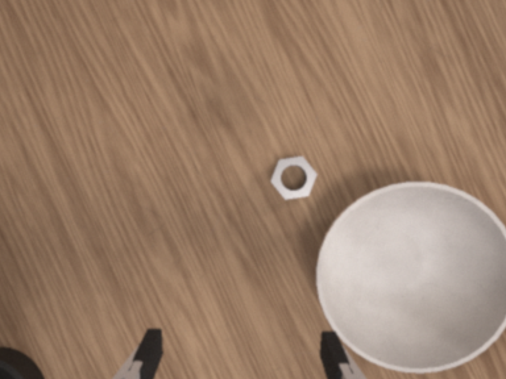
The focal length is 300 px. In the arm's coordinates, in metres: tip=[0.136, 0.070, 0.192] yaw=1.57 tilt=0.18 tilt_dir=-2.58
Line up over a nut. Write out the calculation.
Nut: pixel (307, 183)
Going straight down, the gripper lands at: (256, 268)
Error right in the image ≈ 0.041 m
Error up in the image ≈ 0.075 m
Image right, in the arm's axes = (cos(yaw), sin(yaw)) = (cos(1.57), sin(1.57)) = (0.001, 1.000)
Image up, in the arm's axes = (-sin(yaw), cos(yaw)) = (-1.000, 0.001)
Move = error right * image right + error up * image up = 0.041 * (0.001, 1.000) + 0.075 * (-1.000, 0.001) = (-0.075, 0.041) m
New position = tip + move = (0.136, 0.070) + (-0.075, 0.041) = (0.061, 0.111) m
Distance to move = sqrt((-0.075)^2 + 0.041^2) = 0.085 m
Lined up before moving (within 0.02 m)? 0.085 >= 0.02, so no
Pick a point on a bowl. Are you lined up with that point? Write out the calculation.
Bowl: pixel (418, 277)
Going straight down, the gripper lands at: (256, 268)
Error right in the image ≈ 0.134 m
Error up in the image ≈ 0.000 m
Image right, in the arm's axes = (cos(yaw), sin(yaw)) = (cos(1.57), sin(1.57)) = (0.001, 1.000)
Image up, in the arm's axes = (-sin(yaw), cos(yaw)) = (-1.000, 0.001)
Move = error right * image right + error up * image up = 0.134 * (0.001, 1.000) + 0.000 * (-1.000, 0.001) = (0.000, 0.134) m
New position = tip + move = (0.136, 0.070) + (0.000, 0.134) = (0.136, 0.204) m
Distance to move = sqrt(0.000^2 + 0.134^2) = 0.134 m
Lined up (within 0.02 m)? 0.134 >= 0.02, so no
